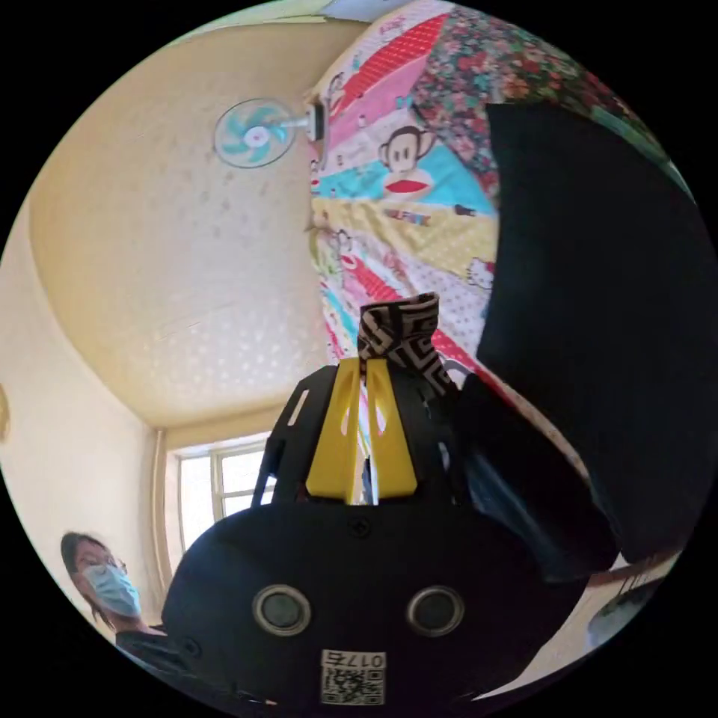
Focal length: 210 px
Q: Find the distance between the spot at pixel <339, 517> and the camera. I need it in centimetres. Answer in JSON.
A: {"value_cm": 4.7}
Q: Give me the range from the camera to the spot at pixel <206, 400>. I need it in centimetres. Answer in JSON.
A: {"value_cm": 157.4}
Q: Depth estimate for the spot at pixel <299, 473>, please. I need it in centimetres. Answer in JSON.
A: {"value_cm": 6.2}
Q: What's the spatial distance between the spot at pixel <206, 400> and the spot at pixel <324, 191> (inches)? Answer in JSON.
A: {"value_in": 72.5}
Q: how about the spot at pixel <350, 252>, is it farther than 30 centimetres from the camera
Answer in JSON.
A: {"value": true}
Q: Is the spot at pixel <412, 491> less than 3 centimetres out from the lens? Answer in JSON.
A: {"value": false}
